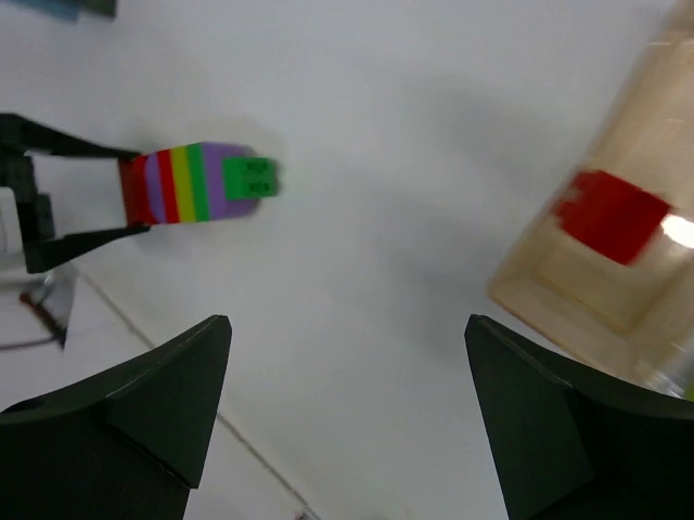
(1) how far ahead along the gripper direction is the green brick seen at <249, 176>
Reply in plain English.
Solution: The green brick seen at <249, 176>: 0.191m.
(2) What side-to-side motion aligns the claw with the green brick seen at <249, 176>? Reply in plain English.
Solution: Maybe 0.078m left.
